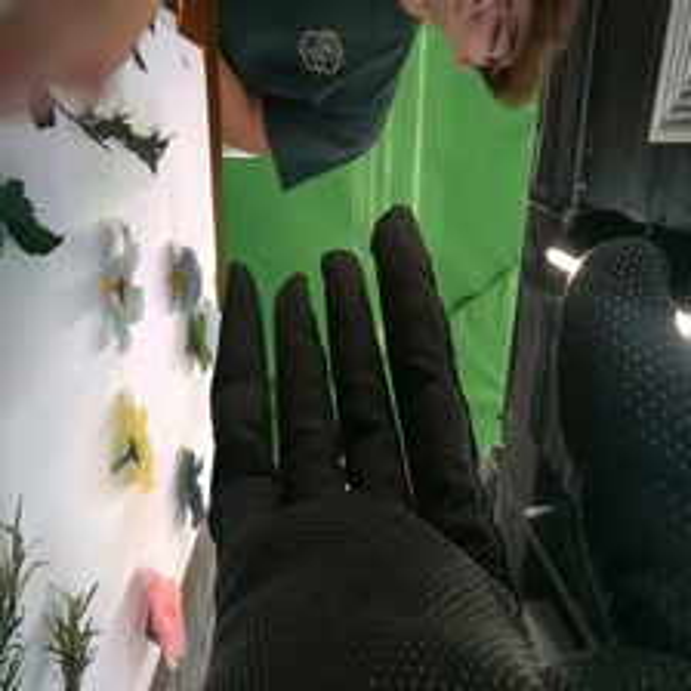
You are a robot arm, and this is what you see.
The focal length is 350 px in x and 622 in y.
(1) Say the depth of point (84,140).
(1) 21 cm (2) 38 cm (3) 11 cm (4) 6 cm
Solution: (1)
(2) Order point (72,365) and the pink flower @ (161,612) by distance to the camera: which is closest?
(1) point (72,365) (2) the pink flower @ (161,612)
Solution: (1)
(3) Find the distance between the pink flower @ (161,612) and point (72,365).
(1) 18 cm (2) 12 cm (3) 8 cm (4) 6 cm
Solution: (2)
